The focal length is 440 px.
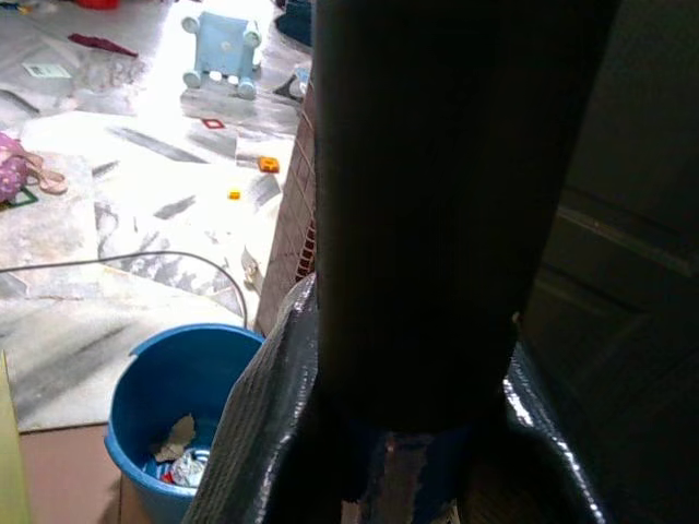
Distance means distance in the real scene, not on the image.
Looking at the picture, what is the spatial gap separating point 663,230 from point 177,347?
0.704 meters

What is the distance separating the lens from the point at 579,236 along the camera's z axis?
580 mm

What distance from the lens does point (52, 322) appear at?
932mm

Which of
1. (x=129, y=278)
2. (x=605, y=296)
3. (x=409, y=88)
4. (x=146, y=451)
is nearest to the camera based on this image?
(x=409, y=88)

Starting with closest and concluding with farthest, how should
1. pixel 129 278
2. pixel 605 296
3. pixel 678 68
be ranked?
pixel 678 68 → pixel 605 296 → pixel 129 278

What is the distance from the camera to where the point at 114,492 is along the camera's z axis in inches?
29.32

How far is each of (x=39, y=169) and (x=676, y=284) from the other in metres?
1.454

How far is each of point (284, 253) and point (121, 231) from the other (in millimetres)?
618

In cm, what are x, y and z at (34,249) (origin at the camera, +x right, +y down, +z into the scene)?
(-75.3, -2.0, 106.0)

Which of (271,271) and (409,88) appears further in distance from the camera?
(271,271)

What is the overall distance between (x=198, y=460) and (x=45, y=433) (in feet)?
0.876

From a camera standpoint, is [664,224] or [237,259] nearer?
[664,224]

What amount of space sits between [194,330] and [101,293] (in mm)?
446

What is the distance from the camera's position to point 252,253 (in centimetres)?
116.3

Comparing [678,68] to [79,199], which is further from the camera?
[79,199]

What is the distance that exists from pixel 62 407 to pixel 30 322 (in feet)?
0.721

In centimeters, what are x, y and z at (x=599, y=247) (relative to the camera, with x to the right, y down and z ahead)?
(32.5, -1.4, 57.8)

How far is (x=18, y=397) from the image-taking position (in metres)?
0.810

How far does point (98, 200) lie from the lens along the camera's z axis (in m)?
1.248

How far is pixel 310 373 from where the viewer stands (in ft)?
0.200

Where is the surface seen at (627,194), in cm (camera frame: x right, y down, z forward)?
(33.4, -7.6, 53.3)

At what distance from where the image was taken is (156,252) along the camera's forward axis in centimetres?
115.8

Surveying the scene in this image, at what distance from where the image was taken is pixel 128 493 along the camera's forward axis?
74.8cm
